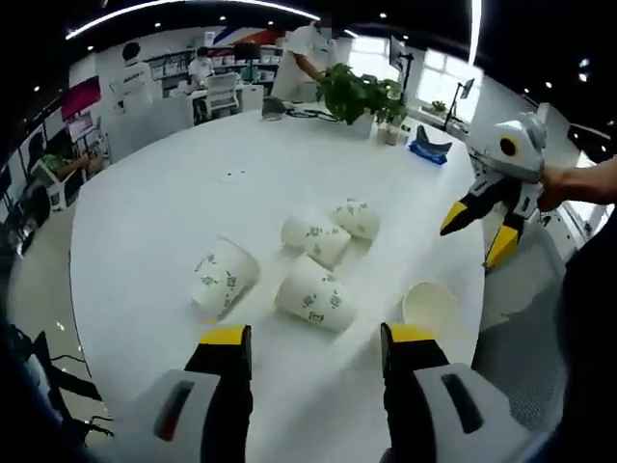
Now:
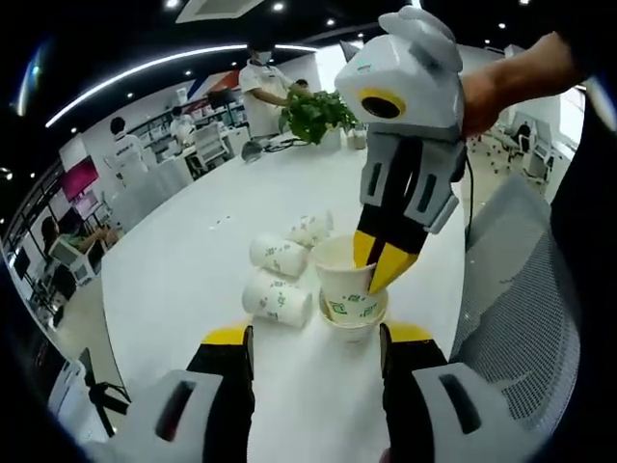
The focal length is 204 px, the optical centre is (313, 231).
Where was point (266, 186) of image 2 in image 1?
[290, 150]
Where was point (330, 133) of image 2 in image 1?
[364, 118]
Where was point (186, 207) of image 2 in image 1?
[189, 149]
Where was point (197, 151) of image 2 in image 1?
[207, 96]
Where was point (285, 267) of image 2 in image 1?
[327, 254]
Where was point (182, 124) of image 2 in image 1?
[202, 66]
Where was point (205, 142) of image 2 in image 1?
[218, 90]
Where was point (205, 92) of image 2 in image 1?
[232, 42]
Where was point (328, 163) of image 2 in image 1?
[358, 148]
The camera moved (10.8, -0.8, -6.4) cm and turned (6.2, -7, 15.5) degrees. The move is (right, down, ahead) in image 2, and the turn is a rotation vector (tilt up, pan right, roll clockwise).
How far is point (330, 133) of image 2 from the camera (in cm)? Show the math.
In image 1: (364, 118)
Lens distortion: too large to triangulate
Estimated depth: about 81.3 cm
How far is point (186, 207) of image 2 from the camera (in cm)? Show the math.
In image 1: (189, 149)
Lens distortion: too large to triangulate
Estimated depth: about 70.2 cm
